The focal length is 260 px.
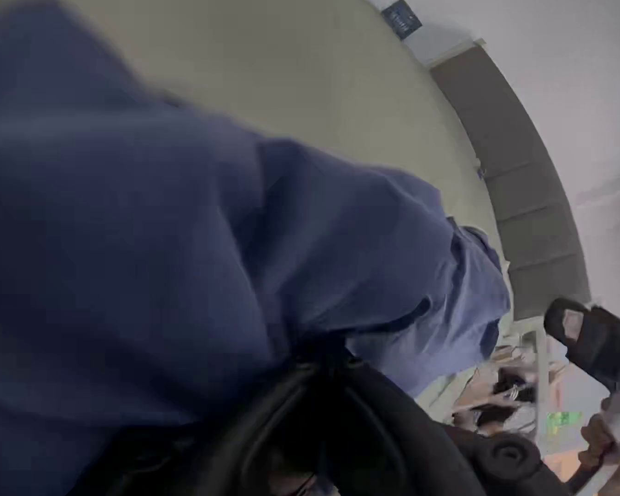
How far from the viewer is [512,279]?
2.118 ft

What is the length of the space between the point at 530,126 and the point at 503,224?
371mm

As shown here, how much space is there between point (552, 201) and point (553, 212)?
0.04 meters

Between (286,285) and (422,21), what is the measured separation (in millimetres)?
1250

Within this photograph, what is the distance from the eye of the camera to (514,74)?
0.94 m

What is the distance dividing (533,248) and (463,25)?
99.4cm

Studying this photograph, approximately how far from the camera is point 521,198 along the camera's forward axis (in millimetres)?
631

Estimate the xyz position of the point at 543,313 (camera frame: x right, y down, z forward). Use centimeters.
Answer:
(72.0, 21.6, 57.8)

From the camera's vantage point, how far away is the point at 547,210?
22.65 inches

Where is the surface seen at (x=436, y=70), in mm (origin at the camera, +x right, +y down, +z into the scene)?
(540, -774, 872)

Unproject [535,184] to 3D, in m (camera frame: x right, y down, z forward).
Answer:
(0.709, -0.195, 0.599)

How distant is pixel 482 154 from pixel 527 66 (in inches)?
36.42

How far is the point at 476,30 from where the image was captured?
730 millimetres

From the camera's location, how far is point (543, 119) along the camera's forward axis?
1245 mm

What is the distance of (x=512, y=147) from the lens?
0.65m

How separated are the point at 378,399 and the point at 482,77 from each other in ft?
3.82

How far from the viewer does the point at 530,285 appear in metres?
0.61

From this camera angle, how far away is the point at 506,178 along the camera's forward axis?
2.180 ft
